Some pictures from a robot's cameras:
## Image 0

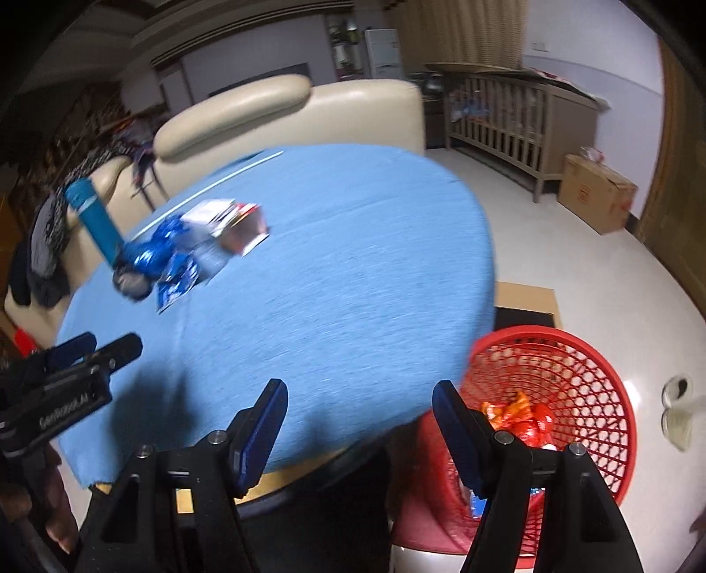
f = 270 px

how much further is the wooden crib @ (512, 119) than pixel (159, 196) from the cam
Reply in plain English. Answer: The wooden crib @ (512, 119) is farther by 604mm.
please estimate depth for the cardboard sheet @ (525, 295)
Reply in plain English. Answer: The depth is 421mm.
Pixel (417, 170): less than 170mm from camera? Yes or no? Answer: No
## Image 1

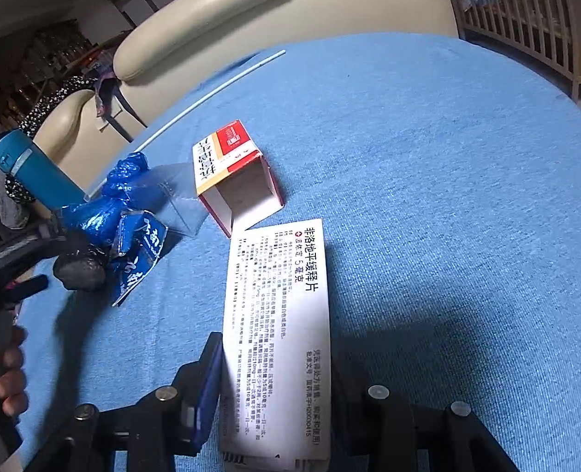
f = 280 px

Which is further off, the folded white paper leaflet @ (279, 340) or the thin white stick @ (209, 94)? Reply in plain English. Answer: The thin white stick, by depth.
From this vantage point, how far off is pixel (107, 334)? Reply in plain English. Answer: The depth is 193mm.
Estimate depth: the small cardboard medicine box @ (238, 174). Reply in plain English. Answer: Around 180mm.
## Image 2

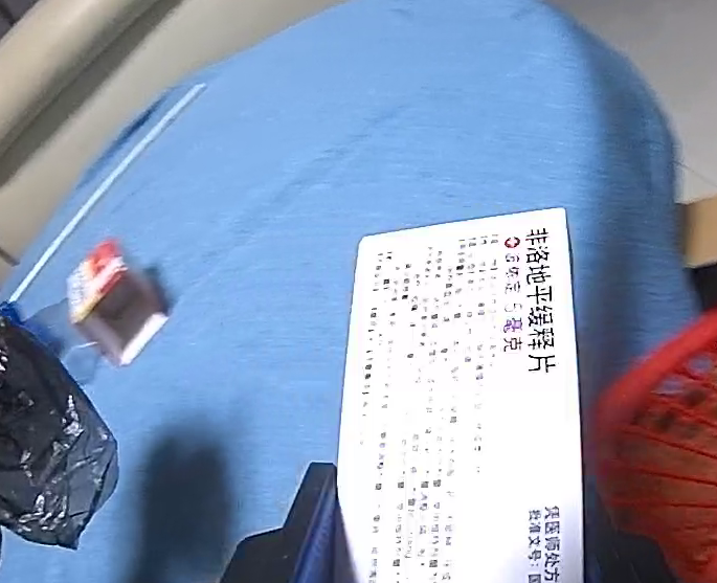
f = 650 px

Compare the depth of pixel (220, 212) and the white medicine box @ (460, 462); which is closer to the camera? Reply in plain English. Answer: The white medicine box @ (460, 462) is nearer.
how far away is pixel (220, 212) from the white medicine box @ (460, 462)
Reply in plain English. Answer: I get 388mm.
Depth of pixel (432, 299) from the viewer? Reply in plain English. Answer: Maybe 121mm.
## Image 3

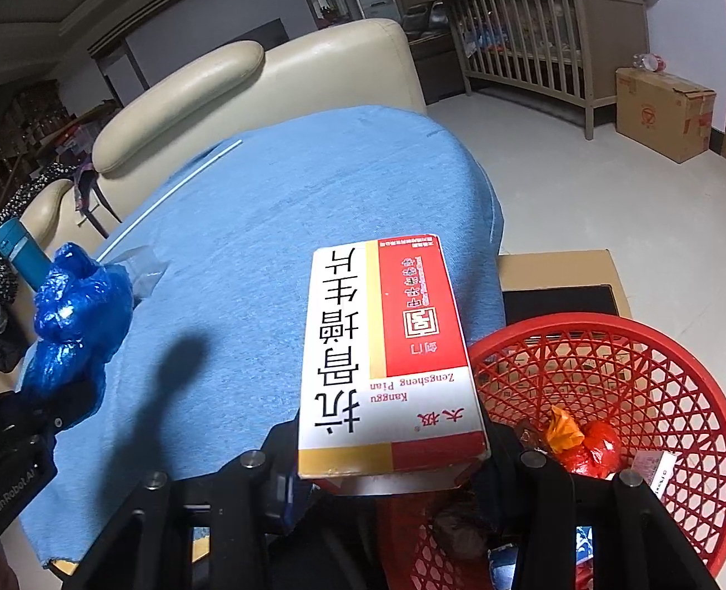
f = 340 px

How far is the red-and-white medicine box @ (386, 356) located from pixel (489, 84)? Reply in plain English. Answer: ~2757mm
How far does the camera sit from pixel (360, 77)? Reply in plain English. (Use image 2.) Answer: Around 476mm.
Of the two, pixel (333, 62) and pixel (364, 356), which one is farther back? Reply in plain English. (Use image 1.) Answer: Pixel (333, 62), it's more distant.
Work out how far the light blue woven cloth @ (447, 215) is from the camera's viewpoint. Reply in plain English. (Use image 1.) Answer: Its depth is about 141mm.
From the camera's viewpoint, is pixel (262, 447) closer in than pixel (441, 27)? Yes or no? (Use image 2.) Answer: Yes
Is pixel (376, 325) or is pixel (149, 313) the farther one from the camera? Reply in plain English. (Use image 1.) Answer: My answer is pixel (149, 313).
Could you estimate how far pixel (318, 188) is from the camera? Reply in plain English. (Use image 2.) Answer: That's 386mm.
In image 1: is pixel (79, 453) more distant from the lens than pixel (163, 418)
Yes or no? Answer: No
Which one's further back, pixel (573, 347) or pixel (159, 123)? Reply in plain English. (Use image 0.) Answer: It would be pixel (159, 123).
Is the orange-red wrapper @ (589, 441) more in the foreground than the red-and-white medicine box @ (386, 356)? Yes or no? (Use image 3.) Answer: No
